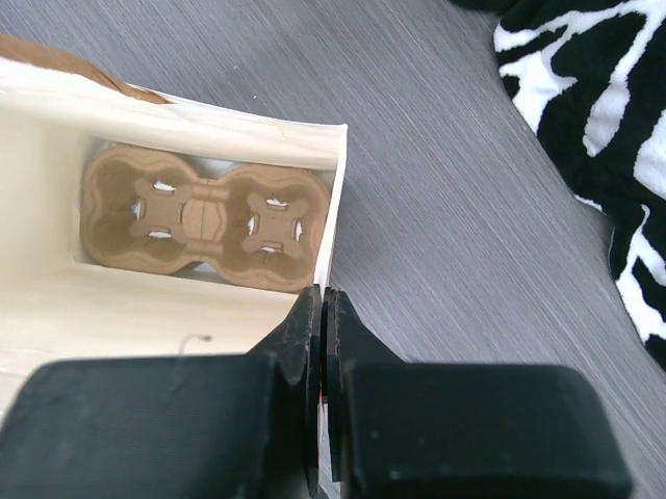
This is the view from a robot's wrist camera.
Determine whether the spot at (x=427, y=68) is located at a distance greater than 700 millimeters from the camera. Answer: Nope
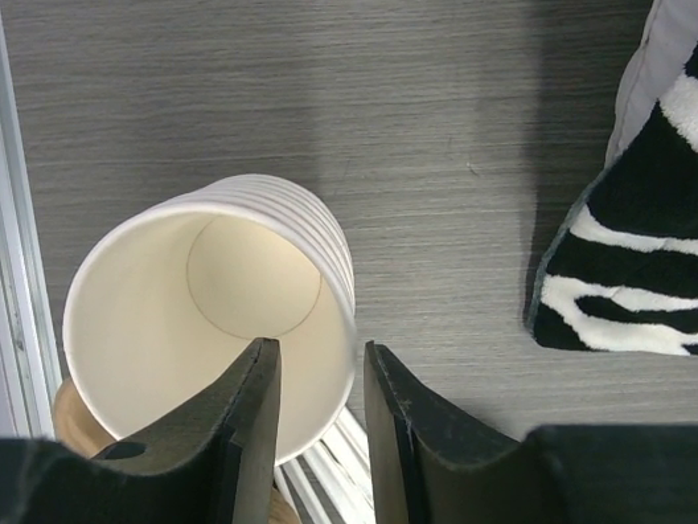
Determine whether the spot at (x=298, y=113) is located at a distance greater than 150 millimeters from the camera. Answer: Yep
